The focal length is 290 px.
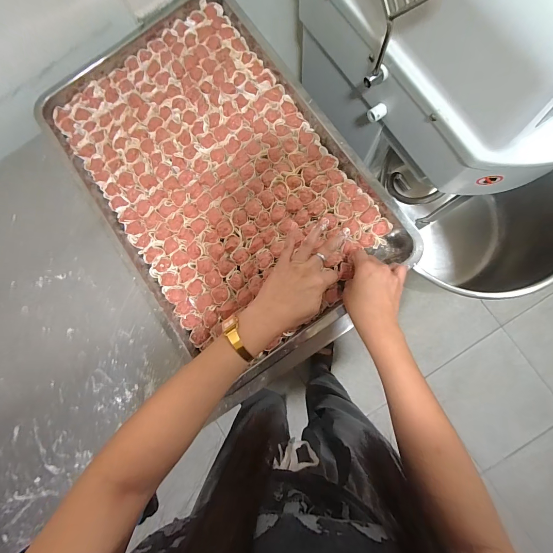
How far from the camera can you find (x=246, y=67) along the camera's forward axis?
484mm

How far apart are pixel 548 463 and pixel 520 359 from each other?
0.39 m

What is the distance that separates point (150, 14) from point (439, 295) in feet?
4.10

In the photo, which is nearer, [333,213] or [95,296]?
[333,213]

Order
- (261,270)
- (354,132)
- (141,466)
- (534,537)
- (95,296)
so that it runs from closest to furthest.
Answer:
(141,466)
(261,270)
(95,296)
(354,132)
(534,537)

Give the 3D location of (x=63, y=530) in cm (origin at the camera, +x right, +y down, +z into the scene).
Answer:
(-16.1, 19.1, 22.7)

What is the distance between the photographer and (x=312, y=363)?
1.22 metres

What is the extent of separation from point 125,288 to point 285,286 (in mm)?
300

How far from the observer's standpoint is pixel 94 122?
49.1cm

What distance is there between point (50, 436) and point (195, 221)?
427mm

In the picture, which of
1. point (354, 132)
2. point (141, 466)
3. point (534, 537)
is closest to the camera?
point (141, 466)

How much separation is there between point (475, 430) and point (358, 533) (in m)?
1.27

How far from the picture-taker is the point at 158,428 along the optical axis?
28.6 cm

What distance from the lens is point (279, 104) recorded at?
475 millimetres

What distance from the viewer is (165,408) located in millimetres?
296

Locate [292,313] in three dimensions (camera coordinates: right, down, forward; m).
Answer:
(0.018, 0.043, 0.351)

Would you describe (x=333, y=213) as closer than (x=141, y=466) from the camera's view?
No

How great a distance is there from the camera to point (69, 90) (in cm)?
49.8

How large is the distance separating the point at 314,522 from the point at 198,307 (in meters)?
0.31

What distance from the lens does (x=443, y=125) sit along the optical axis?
1.372 feet

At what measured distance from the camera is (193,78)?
487 millimetres

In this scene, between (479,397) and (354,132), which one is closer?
(354,132)

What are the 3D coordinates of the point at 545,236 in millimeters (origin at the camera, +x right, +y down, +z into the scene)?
(705, -109, 780)
